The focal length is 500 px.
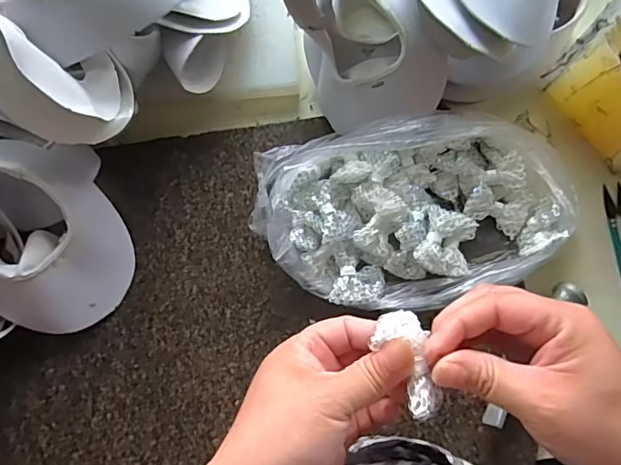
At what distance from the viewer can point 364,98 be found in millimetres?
458

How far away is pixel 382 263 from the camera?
450mm

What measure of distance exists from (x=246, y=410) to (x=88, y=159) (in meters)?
0.319

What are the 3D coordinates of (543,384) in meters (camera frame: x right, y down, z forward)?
(0.112, 0.073, 0.242)

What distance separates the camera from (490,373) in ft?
0.824

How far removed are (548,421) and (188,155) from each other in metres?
0.384

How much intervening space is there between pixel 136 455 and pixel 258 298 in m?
0.167

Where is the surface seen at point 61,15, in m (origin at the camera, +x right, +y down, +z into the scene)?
(-0.201, -0.175, 0.408)

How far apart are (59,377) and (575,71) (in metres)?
0.537

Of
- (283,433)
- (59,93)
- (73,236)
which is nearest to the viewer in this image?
(283,433)

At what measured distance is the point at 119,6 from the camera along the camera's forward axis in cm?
42.0

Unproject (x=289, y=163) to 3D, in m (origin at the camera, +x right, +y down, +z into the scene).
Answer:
(-0.018, -0.061, 0.444)

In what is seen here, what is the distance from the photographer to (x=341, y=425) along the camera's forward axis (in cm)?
24.6

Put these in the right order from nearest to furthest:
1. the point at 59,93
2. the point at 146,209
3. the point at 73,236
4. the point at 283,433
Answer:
the point at 283,433 → the point at 59,93 → the point at 73,236 → the point at 146,209

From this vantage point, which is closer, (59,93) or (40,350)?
(59,93)

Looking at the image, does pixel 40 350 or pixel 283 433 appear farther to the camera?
pixel 40 350

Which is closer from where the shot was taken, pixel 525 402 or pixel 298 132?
pixel 525 402

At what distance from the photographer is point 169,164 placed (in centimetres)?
49.2

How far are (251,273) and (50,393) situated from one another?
0.203 metres

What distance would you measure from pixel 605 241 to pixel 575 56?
174 mm

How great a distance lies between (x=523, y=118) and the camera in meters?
0.512

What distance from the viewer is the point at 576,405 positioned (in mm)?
232

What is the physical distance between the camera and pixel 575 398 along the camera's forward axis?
233 millimetres
